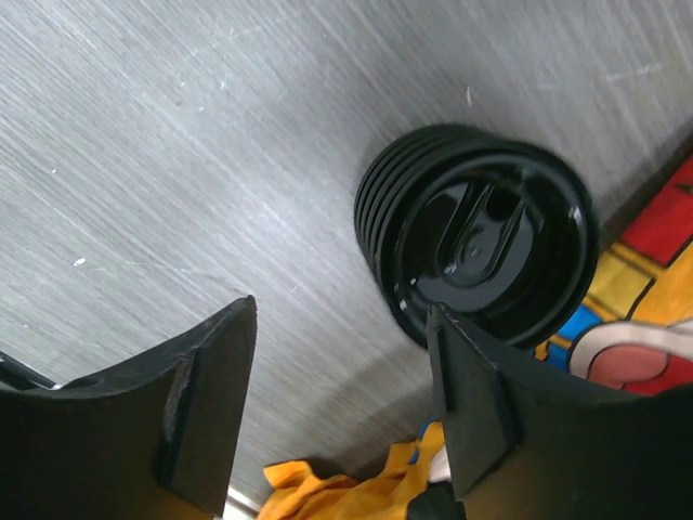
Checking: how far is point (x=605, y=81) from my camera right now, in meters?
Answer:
~0.207m
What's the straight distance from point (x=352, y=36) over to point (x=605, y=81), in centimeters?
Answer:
~12.7cm
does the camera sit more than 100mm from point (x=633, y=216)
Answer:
yes
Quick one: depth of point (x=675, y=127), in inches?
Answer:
~8.7in
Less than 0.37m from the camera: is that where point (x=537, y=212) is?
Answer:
yes
